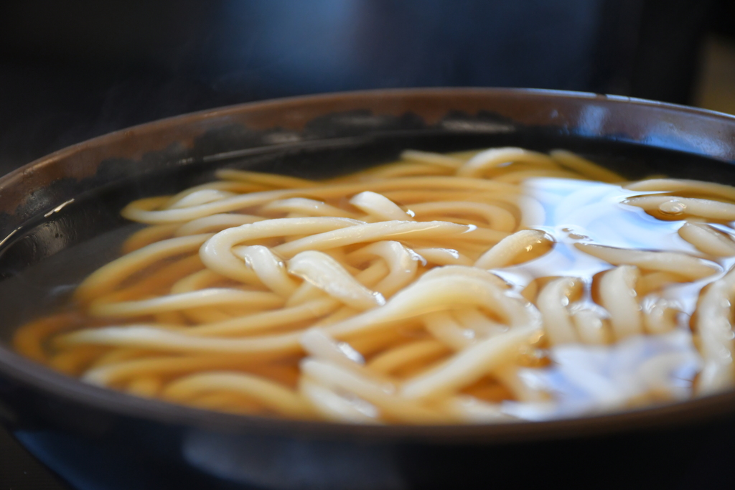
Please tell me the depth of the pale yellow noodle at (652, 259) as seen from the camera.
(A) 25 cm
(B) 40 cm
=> (A)
